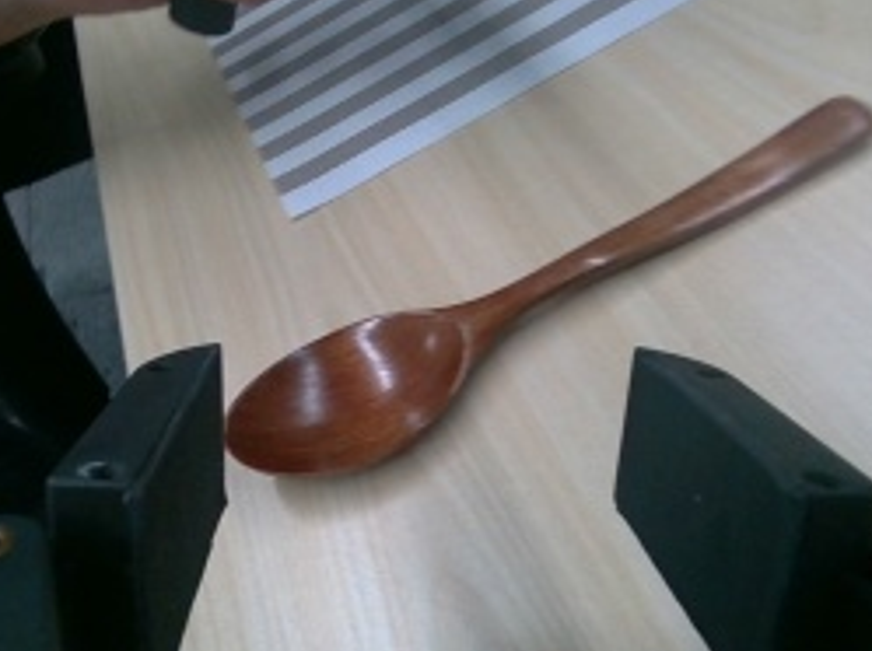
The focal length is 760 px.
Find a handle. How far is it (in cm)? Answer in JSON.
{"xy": [831, 127], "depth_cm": 19.2}
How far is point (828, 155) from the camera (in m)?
0.190
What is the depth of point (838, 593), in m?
0.072
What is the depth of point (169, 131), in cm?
32.3
